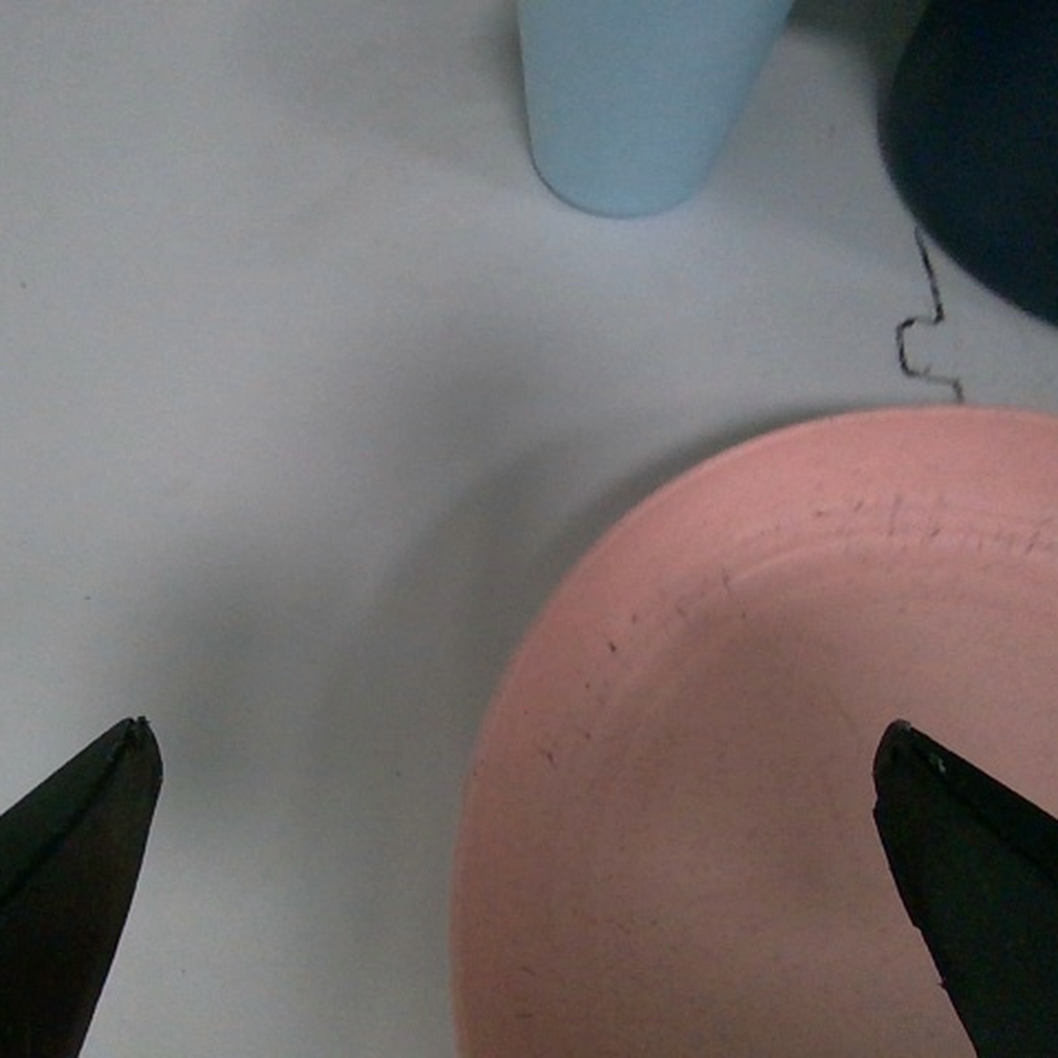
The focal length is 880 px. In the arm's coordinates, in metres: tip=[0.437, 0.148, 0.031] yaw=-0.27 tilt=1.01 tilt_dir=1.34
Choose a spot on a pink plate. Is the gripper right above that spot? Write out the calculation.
Pink plate: pixel (675, 887)
Spot straight below the gripper: (483, 853)
Error right in the image ~ 0.043 m
Error up in the image ~ -0.005 m
Image right, in the arm's axes = (cos(yaw), sin(yaw)) = (cos(-0.27), sin(-0.27)) = (0.964, -0.267)
Image up, in the arm's axes = (-sin(yaw), cos(yaw)) = (0.267, 0.964)
Move = error right * image right + error up * image up = 0.043 * (0.964, -0.267) + (-0.005) * (0.267, 0.964) = (0.040, -0.016) m
Target = tip + move = (0.437, 0.148) + (0.040, -0.016) = (0.477, 0.132) m
Distance to move = sqrt(0.040**2 + (-0.016)**2) = 0.043 m
Lined up (within 0.02 m)? 0.043 >= 0.02, so no
